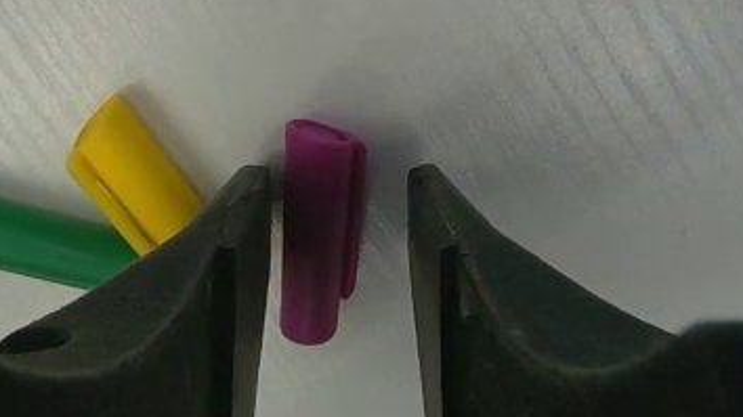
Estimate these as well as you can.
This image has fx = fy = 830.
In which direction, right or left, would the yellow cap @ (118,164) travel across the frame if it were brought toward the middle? Right.
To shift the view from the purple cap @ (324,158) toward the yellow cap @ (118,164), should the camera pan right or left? Left.
